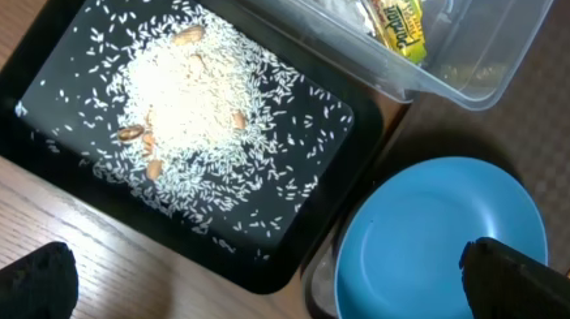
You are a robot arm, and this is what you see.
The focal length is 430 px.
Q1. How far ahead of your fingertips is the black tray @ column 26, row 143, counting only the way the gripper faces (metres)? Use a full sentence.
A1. Along where the gripper points, the separation between its tips and the black tray @ column 26, row 143 is 0.222 metres.

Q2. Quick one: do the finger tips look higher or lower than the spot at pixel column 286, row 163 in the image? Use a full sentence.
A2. In the image, the finger tips appear lower than the spot at pixel column 286, row 163.

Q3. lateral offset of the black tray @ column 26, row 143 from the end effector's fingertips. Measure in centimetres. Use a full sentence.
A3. The left/right displacement of the black tray @ column 26, row 143 relative to the tool tip is 19.3 centimetres left.

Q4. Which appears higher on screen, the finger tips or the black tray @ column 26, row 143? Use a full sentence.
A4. The black tray @ column 26, row 143 is higher in the picture.

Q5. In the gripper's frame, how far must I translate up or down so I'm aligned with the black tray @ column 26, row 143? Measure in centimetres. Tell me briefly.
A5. You'd move 9.8 centimetres down.

